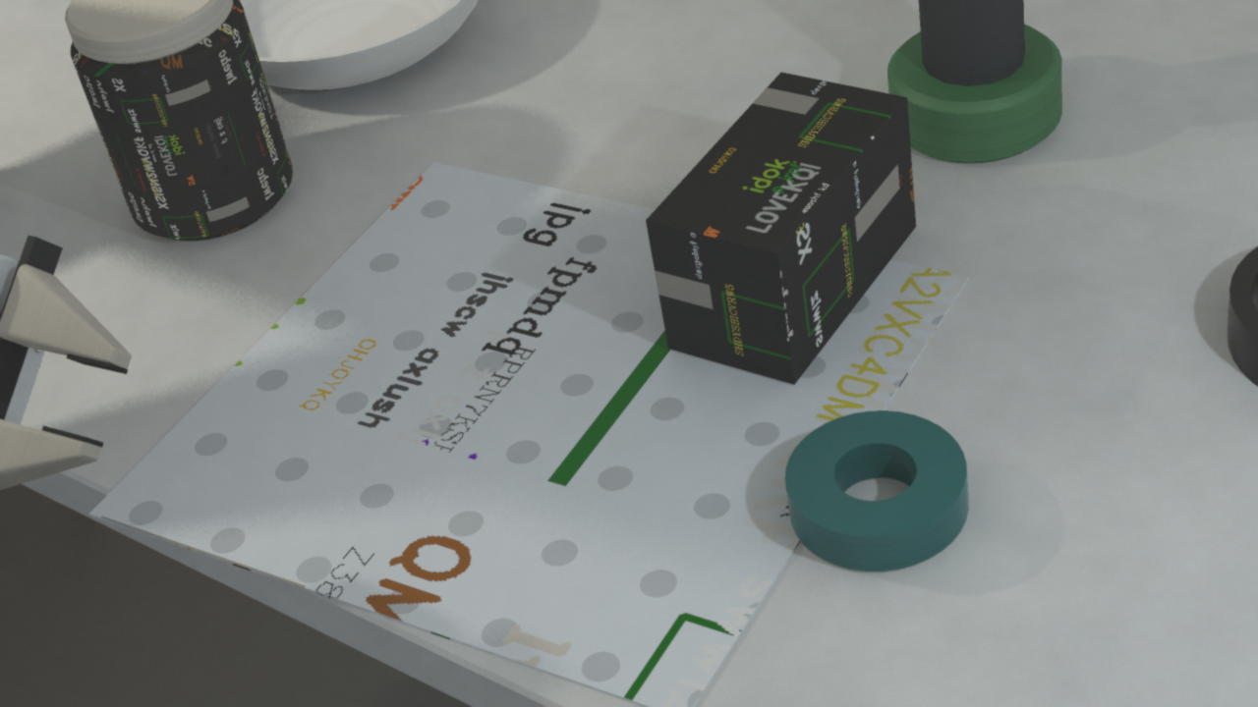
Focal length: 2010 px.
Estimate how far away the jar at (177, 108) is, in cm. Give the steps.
Physical size ≈ 8.3 cm
Opposite edges: (100, 132), (266, 81)
Size in the image = √((266 - 100)² + (132 - 81)²) = 174 px
Distance = focal length × physical size / size in the image = 2010 × 8.3 / 174 = 95.9 cm
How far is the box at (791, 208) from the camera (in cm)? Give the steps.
Physical size ≈ 14.3 cm
Opposite edges: (681, 352), (881, 92)
Size in the image = √((881 - 681)² + (352 - 92)²) = 328 px
Distance = focal length × physical size / size in the image = 2010 × 14.3 / 328 = 87.6 cm
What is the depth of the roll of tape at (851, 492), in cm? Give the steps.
Physical size ≈ 6.9 cm
Opposite edges: (787, 496), (967, 486)
Size in the image = √((967 - 787)² + (496 - 486)²) = 180 px
Distance = focal length × physical size / size in the image = 2010 × 6.9 / 180 = 77.0 cm
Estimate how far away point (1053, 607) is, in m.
0.74
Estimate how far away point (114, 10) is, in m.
0.94
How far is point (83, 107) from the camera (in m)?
1.12
